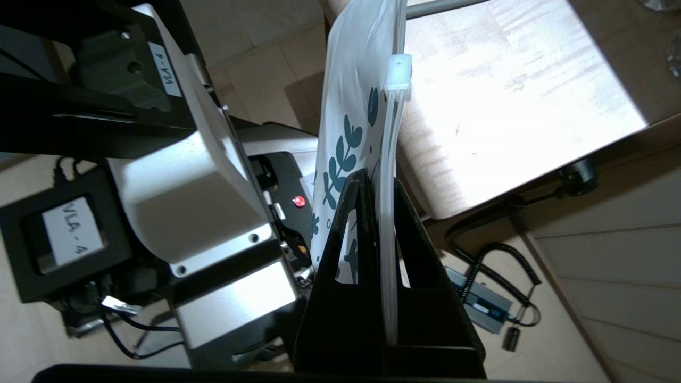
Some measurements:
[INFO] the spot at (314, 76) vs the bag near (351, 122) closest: bag near (351, 122)
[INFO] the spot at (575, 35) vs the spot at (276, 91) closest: spot at (575, 35)
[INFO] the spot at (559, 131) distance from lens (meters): 0.311
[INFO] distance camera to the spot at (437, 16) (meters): 0.335
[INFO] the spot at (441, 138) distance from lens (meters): 0.306
